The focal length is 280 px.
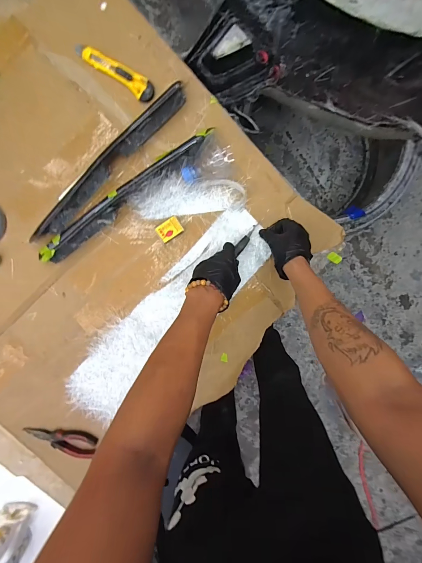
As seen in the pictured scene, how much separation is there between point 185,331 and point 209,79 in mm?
771

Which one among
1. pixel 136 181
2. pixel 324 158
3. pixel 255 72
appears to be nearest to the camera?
pixel 136 181

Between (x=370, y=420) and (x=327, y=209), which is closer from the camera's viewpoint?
(x=370, y=420)

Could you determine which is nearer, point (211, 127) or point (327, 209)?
point (211, 127)

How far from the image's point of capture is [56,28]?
52.7cm

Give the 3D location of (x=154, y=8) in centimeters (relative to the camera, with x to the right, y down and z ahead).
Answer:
(-20.6, -100.0, 103.3)

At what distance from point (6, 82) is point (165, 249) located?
1.418ft

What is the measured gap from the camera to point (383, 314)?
3.951ft

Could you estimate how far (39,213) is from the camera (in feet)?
1.869

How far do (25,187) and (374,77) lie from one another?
2.592ft

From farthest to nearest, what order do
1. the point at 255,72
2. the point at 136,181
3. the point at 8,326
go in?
1. the point at 255,72
2. the point at 8,326
3. the point at 136,181

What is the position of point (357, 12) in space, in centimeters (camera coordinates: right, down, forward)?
(34.4, -63.0, 66.0)

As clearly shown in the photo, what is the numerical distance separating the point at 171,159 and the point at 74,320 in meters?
0.382

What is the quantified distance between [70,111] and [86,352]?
1.605ft

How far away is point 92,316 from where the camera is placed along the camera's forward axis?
601 mm

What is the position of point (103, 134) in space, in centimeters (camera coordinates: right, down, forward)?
(-21.4, -29.4, 56.2)

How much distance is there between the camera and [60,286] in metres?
0.587

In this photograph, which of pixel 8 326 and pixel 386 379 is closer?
pixel 386 379

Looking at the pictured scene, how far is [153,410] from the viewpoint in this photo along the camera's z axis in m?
0.290

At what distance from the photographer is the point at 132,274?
23.91 inches

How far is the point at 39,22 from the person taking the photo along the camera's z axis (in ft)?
1.738

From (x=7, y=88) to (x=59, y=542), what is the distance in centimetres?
70.7

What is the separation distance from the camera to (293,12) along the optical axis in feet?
2.583
